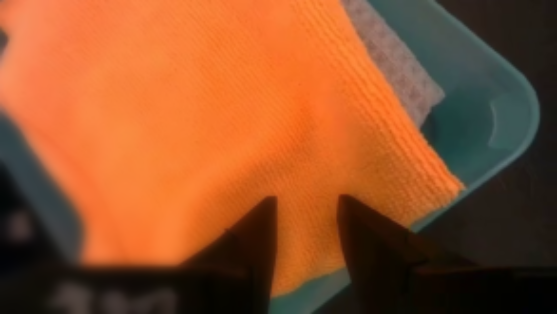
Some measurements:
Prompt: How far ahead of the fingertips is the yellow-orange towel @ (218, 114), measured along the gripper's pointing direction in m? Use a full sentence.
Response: The gripper's remaining advance to be level with the yellow-orange towel @ (218, 114) is 0.020 metres.

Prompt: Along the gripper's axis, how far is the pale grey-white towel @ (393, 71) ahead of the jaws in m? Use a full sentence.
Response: Along the tool axis, the pale grey-white towel @ (393, 71) sits beyond the tool tip by 0.027 metres.

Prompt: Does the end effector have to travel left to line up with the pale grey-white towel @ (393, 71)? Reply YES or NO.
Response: NO

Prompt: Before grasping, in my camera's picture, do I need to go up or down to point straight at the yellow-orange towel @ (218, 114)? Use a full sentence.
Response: As shown by the wrist cam, the gripper reaches the yellow-orange towel @ (218, 114) in aim by moving up.

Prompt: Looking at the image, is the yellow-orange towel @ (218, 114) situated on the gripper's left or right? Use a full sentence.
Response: The yellow-orange towel @ (218, 114) lies to the gripper's left.

